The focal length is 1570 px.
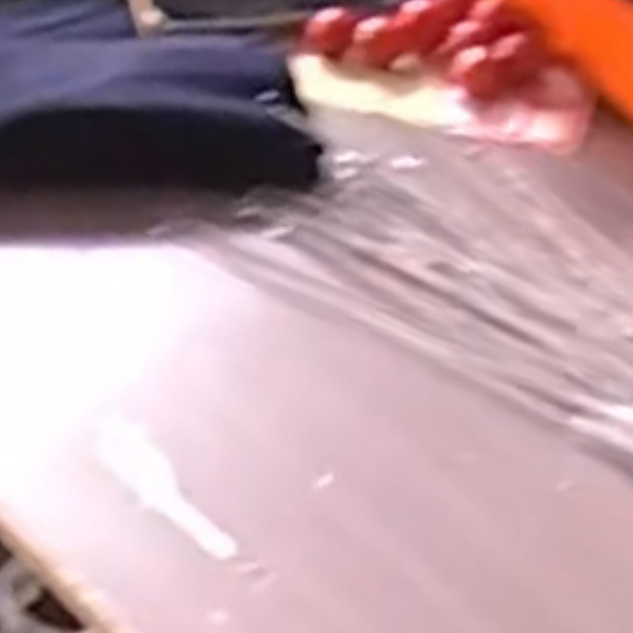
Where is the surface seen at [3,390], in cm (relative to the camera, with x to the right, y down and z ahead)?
(-12.9, 3.1, 65.5)

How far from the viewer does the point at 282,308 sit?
688mm

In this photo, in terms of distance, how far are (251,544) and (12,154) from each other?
0.240 m

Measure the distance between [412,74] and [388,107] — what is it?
0.026 metres

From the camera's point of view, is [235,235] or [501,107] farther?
[501,107]

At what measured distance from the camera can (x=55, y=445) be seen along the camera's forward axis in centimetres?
63.1

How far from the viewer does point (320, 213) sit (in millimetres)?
729

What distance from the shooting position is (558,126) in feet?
2.622

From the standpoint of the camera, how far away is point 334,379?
2.153ft

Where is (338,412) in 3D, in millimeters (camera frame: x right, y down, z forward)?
(9, 39, 643)

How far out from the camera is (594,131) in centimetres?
79.8

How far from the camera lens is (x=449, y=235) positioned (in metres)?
0.722

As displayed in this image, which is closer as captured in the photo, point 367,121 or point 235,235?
point 235,235

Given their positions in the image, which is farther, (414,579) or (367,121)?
(367,121)

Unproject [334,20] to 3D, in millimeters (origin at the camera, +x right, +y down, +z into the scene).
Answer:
(9, -155, 825)

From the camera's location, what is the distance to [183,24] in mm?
810

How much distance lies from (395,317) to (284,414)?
73 millimetres

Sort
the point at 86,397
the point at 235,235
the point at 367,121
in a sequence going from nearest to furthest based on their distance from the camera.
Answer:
the point at 86,397, the point at 235,235, the point at 367,121

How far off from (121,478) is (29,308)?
0.112 metres

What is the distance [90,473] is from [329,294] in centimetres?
14.0

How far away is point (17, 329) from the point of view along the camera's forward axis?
68.4 cm

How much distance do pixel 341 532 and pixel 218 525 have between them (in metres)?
0.047

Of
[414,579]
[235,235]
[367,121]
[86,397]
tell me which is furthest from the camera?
[367,121]
